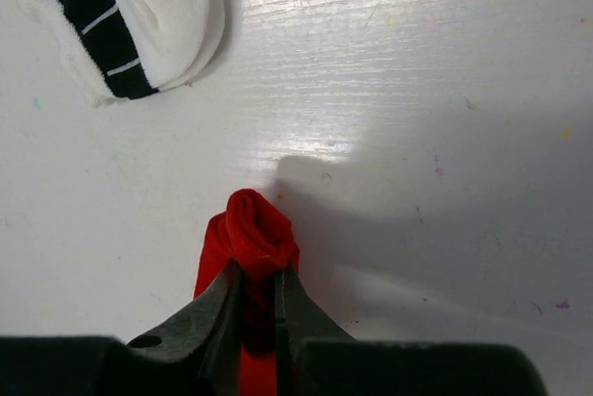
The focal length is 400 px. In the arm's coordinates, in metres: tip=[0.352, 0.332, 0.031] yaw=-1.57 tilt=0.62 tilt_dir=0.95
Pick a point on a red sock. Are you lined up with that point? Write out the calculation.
Red sock: at (250, 233)
Spot straight below the gripper: (286, 243)
Gap right in the image ≈ 0.003 m
Gap up in the image ≈ 0.021 m
Image right, in the arm's axes = (cos(yaw), sin(yaw)) = (cos(-1.57), sin(-1.57)) = (0.001, -1.000)
Image up, in the arm's axes = (-sin(yaw), cos(yaw)) = (1.000, 0.001)
Move = gap right × image right + gap up × image up = 0.003 × (0.001, -1.000) + 0.021 × (1.000, 0.001) = (0.021, -0.003) m
New position = tip + move = (0.352, 0.332) + (0.021, -0.003) = (0.373, 0.329) m
Length of the move = √(0.021² + (-0.003)²) = 0.021 m
Lined up (within 0.02 m)? 0.021 ≥ 0.02, so no
